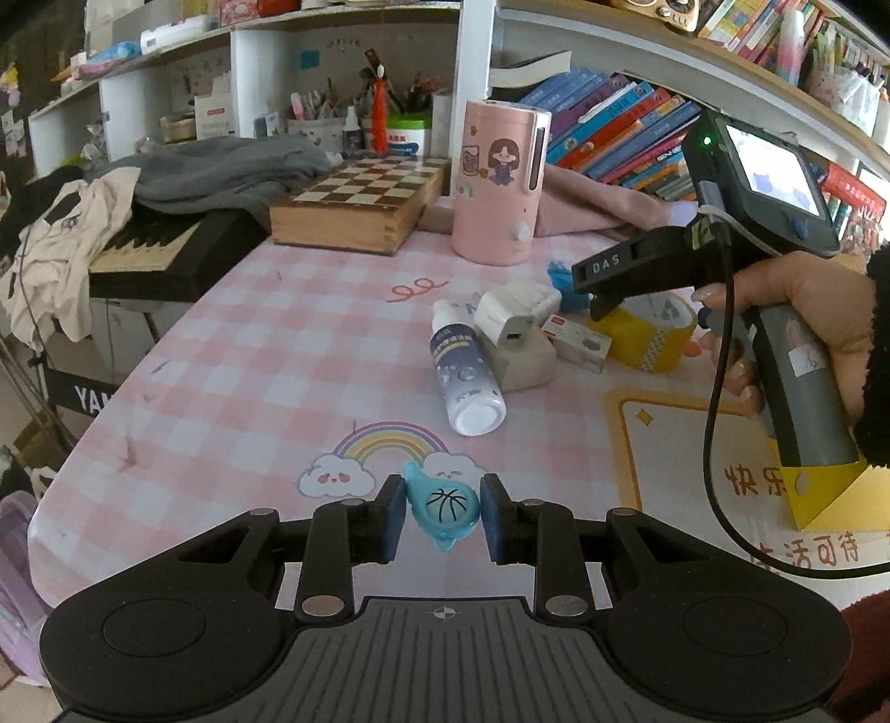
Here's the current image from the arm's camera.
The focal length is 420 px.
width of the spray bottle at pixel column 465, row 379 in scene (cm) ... 3.1
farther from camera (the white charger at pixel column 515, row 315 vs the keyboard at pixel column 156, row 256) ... keyboard
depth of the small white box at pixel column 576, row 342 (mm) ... 298
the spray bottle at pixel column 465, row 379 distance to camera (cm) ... 23.8
